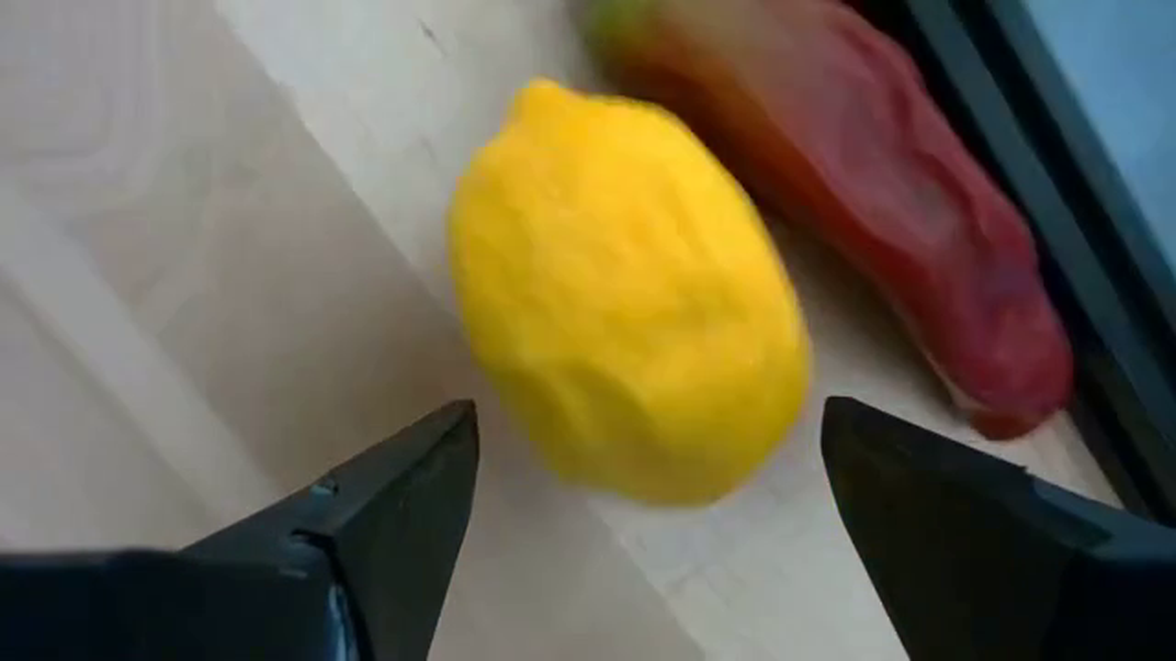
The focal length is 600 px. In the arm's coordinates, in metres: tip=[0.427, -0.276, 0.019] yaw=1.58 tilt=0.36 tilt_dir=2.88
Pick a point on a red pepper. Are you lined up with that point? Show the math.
Red pepper: pixel (846, 202)
Spot straight below the gripper: (645, 431)
Gap right in the picture: about 0.026 m
Gap up in the picture: about 0.038 m
Picture right, in the arm's axes = (cos(yaw), sin(yaw)) = (cos(1.58), sin(1.58)) = (-0.009, 1.000)
Picture up, in the arm's axes = (-sin(yaw), cos(yaw)) = (-1.000, -0.009)
Move = gap right * picture right + gap up * picture up = 0.026 * (-0.009, 1.000) + 0.038 * (-1.000, -0.009) = (-0.038, 0.026) m
Goal = tip + move = (0.427, -0.276) + (-0.038, 0.026) = (0.389, -0.250) m
Distance to move = sqrt((-0.038)^2 + 0.026^2) = 0.046 m
Lined up (within 0.02 m)? 0.046 >= 0.02, so no
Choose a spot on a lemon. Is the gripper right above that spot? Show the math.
Lemon: pixel (625, 294)
Spot straight below the gripper: (645, 431)
Gap right in the picture: about -0.009 m
Gap up in the picture: about 0.023 m
Picture right, in the arm's axes = (cos(yaw), sin(yaw)) = (cos(1.58), sin(1.58)) = (-0.009, 1.000)
Picture up, in the arm's axes = (-sin(yaw), cos(yaw)) = (-1.000, -0.009)
Move = gap right * picture right + gap up * picture up = -0.009 * (-0.009, 1.000) + 0.023 * (-1.000, -0.009) = (-0.023, -0.009) m
Goal = tip + move = (0.427, -0.276) + (-0.023, -0.009) = (0.404, -0.285) m
Distance to move = sqrt((-0.023)^2 + (-0.009)^2) = 0.025 m
Lined up (within 0.02 m)? 0.025 >= 0.02, so no
